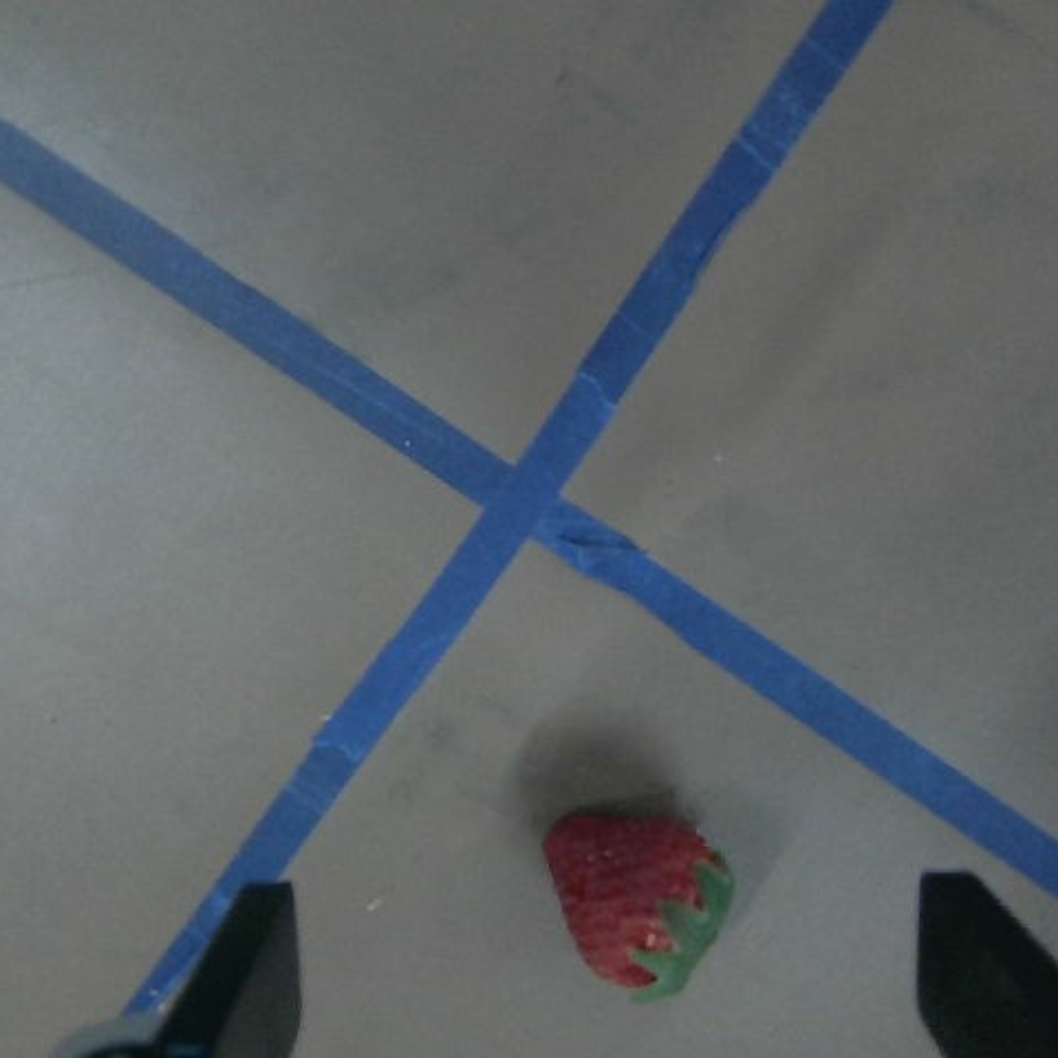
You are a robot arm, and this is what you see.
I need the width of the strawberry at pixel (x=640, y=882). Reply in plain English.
Side to side, the width of the strawberry at pixel (x=640, y=882) is about 3.7 centimeters.

